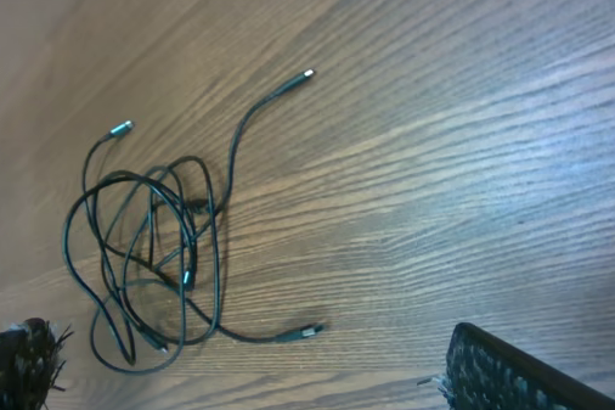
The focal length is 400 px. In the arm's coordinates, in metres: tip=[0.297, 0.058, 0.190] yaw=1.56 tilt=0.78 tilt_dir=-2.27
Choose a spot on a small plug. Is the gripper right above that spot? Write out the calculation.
Small plug: pixel (305, 332)
Going straight down, the gripper lands at: (449, 260)
Error right in the image ≈ -0.104 m
Error up in the image ≈ -0.064 m
Image right, in the arm's axes = (cos(yaw), sin(yaw)) = (cos(1.56), sin(1.56)) = (0.011, 1.000)
Image up, in the arm's axes = (-sin(yaw), cos(yaw)) = (-1.000, 0.011)
Move = error right * image right + error up * image up = -0.104 * (0.011, 1.000) + (-0.064) * (-1.000, 0.011) = (0.063, -0.105) m
New position = tip + move = (0.297, 0.058) + (0.063, -0.105) = (0.360, -0.047) m
Length of the move = sqrt(0.063^2 + (-0.105)^2) = 0.122 m
Lined up (within 0.02 m)? 0.122 >= 0.02, so no
